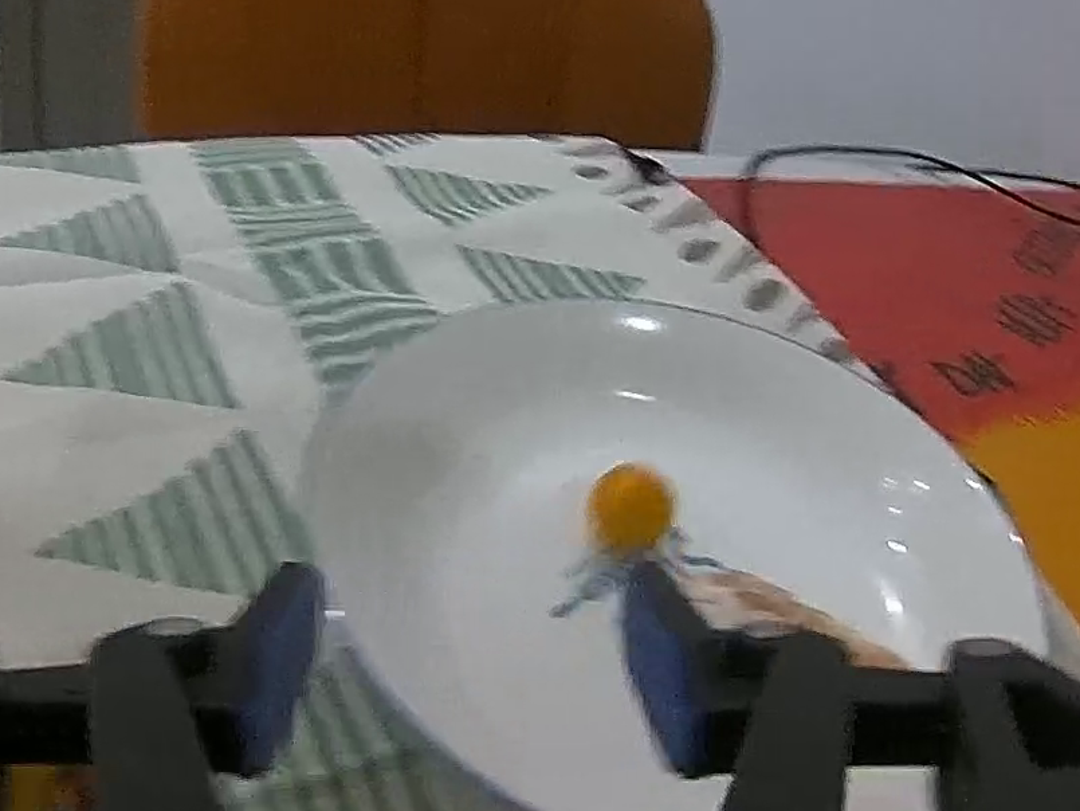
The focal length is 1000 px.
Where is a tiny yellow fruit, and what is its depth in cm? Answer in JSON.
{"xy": [629, 502], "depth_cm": 27.9}
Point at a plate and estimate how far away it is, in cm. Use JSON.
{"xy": [443, 490], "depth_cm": 28.5}
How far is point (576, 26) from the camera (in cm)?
79.2
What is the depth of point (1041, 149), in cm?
82.4
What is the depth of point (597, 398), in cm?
32.5
